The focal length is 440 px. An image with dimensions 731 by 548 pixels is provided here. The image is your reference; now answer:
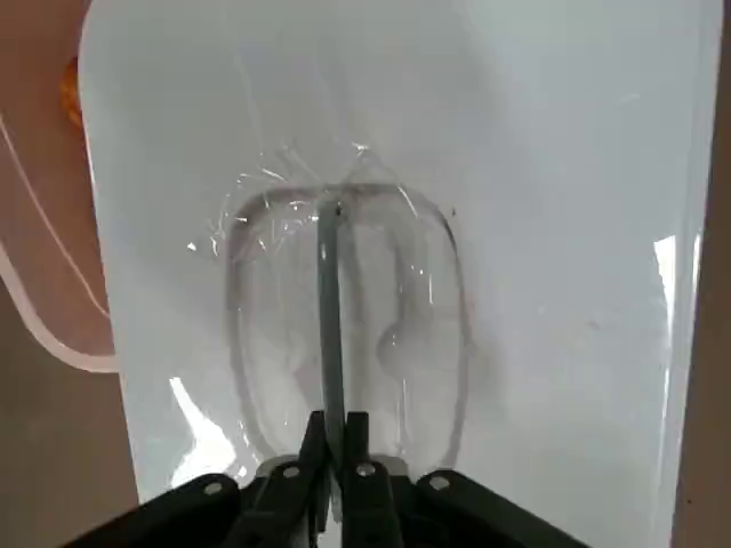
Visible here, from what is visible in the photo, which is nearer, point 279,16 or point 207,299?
point 279,16

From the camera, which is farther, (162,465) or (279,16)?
(162,465)

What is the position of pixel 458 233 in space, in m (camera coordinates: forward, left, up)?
(0.154, -0.032, 0.015)

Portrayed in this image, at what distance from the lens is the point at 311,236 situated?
0.16 m

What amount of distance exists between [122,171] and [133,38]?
0.153ft

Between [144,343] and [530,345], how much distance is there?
14.9 cm

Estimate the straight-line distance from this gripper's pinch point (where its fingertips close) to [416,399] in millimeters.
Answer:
29

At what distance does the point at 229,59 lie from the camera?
0.494ft

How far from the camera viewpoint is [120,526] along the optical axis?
0.295 feet

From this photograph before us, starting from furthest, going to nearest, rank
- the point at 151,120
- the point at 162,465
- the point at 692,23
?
the point at 162,465, the point at 151,120, the point at 692,23

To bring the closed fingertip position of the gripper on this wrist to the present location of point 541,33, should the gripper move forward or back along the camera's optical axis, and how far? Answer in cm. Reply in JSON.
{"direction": "back", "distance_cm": 2.0}

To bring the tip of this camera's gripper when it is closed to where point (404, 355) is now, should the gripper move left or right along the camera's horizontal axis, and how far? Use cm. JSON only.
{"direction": "right", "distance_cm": 2.2}

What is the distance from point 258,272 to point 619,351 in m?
0.13

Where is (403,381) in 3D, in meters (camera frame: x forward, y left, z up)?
(0.163, -0.014, -0.039)

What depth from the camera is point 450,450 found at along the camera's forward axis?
0.17m

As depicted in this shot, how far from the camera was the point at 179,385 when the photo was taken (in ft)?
0.59

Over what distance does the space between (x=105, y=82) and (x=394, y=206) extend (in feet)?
0.38

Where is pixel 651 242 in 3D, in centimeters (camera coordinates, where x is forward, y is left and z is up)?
(15.1, -9.8, 1.1)

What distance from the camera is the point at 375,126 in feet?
0.50

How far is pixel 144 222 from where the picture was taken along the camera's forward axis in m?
0.17

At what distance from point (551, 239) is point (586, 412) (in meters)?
0.07

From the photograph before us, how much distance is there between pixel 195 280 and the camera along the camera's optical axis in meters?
0.17

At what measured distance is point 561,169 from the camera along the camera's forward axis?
0.479 feet

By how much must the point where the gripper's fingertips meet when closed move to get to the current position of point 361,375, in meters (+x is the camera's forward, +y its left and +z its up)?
(0.009, -0.006, 0.018)

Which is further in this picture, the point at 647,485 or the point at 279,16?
the point at 647,485

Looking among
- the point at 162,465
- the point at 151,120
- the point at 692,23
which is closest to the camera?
the point at 692,23

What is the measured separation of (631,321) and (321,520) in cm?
12.3
